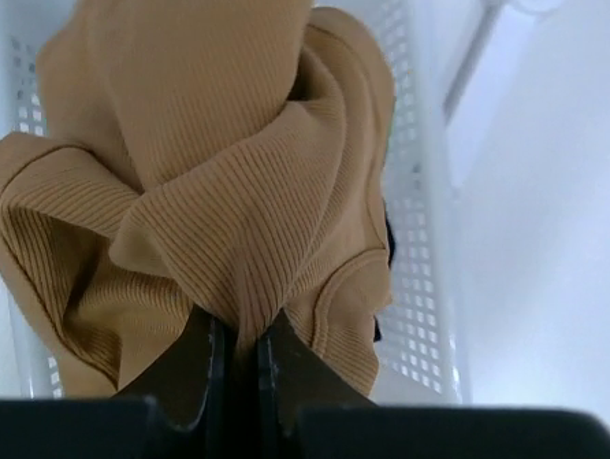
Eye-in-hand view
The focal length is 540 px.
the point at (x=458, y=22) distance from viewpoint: 424 millimeters.
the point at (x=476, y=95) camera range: 408 millimeters.
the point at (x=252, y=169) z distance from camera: 122 millimeters.
